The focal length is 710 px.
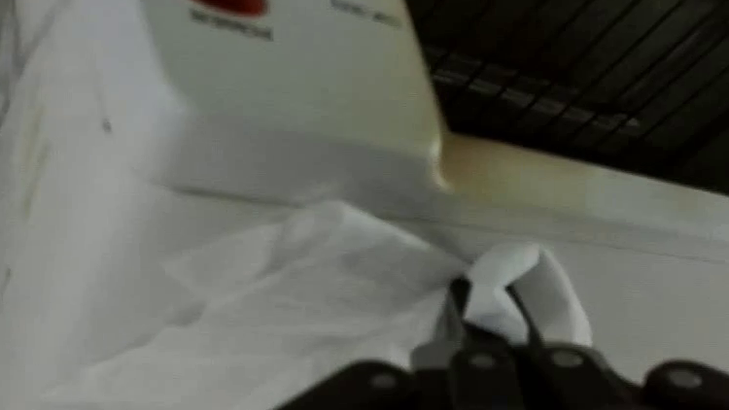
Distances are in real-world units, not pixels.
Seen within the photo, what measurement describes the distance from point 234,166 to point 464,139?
50 millimetres

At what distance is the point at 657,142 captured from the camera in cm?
41.6

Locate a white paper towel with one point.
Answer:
(285, 295)

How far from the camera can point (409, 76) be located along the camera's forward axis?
0.446 feet

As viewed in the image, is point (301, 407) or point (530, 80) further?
point (530, 80)

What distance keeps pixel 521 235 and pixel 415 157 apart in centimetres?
3.9

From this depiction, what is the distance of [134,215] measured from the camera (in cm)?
12.4

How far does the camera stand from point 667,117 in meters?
0.400

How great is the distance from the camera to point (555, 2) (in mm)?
322

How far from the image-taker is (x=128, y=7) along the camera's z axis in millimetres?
113

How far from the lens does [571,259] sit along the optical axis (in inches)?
6.72

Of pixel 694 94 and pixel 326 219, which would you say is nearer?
pixel 326 219

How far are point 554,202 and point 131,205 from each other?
0.284 ft

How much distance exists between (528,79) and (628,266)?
0.673 ft

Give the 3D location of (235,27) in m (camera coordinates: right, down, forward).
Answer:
(-0.021, -0.029, 0.118)

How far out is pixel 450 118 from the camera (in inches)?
14.40

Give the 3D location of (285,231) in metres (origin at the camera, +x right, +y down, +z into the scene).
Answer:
(-0.015, 0.005, 0.134)
